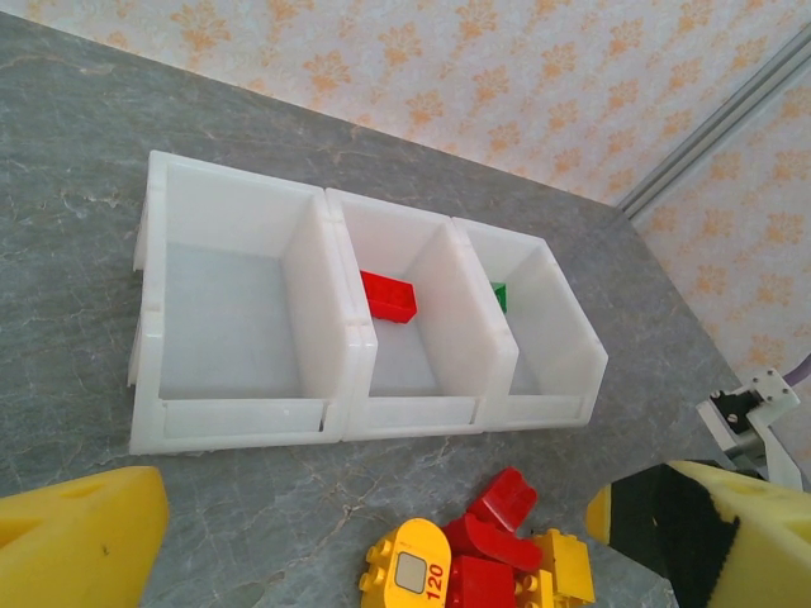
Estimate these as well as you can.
- distance left right from fingers to the red lego near 508,499? In mm, please.
= right by 76
- Distance the end effector must still advance to draw even with the red lego near 508,499? In mm, please.
= 197
